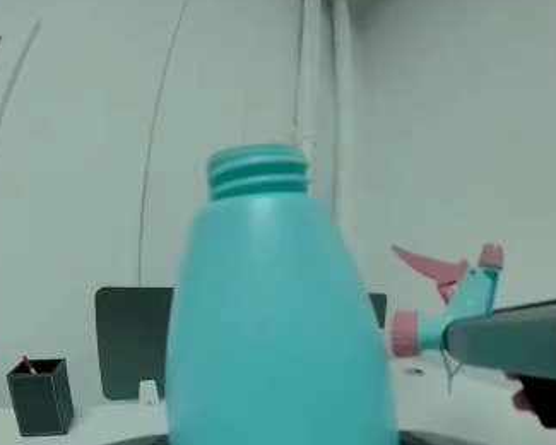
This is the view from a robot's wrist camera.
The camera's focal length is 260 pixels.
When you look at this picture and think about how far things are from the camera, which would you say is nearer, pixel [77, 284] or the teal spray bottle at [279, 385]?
The teal spray bottle at [279, 385].

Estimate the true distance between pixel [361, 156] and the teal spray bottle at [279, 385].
1181 millimeters.

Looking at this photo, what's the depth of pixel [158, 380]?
425 millimeters.

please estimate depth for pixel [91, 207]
627 millimeters.

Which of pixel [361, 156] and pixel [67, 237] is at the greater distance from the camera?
Pixel [361, 156].

